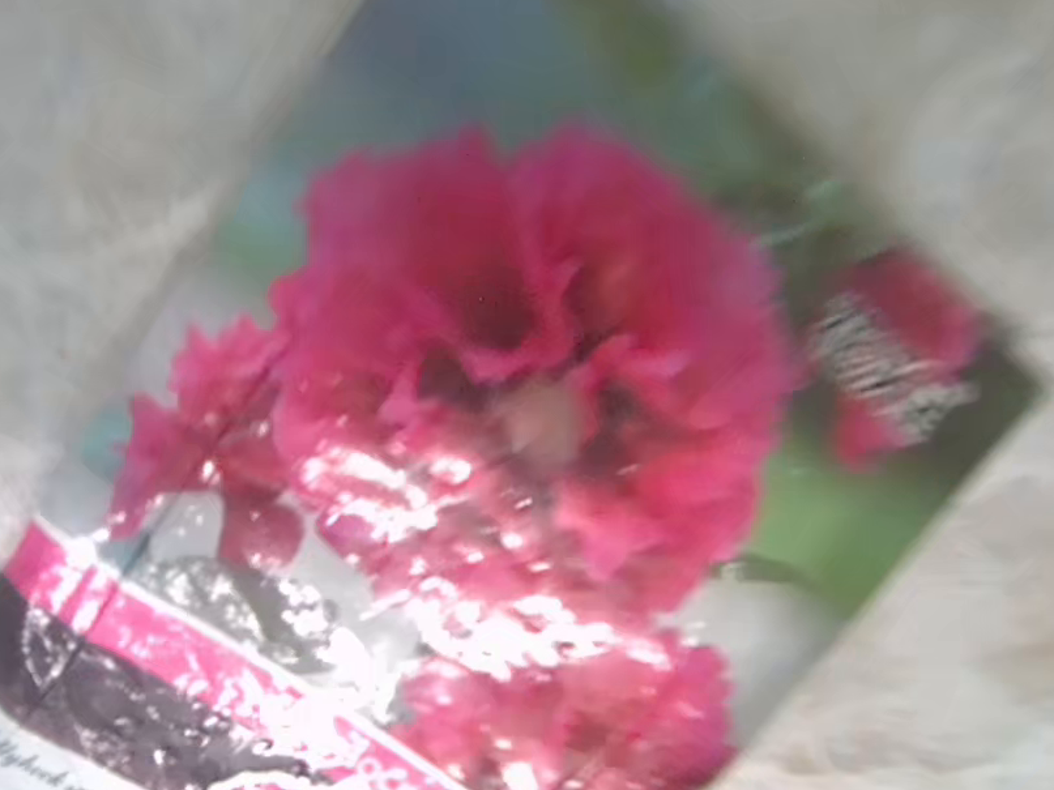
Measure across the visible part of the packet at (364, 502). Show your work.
True size ~ 11.3 cm
Edges: (134, 347), (734, 752)
Apparent size = sqrt((734 - 134)**2 + (752 - 347)**2) = 724 px
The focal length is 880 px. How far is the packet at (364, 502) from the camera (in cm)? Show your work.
Depth = focal length * true size / apparent size = 880 * 11.3 / 724 = 13.7 cm
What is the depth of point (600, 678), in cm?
14.2
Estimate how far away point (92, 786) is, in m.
0.14
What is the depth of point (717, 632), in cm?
14.2
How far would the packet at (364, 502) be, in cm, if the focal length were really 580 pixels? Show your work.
Depth = focal length * true size / apparent size = 580 * 11.3 / 724 = 9.1 cm
